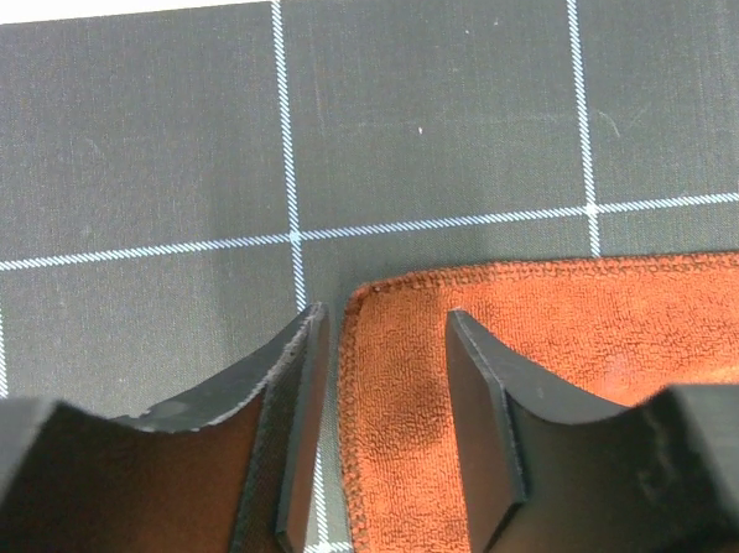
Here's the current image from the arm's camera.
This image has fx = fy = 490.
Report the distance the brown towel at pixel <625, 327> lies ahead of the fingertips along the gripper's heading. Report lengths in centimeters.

Approximately 0.6 centimeters

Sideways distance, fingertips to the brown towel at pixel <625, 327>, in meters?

0.082 meters to the right

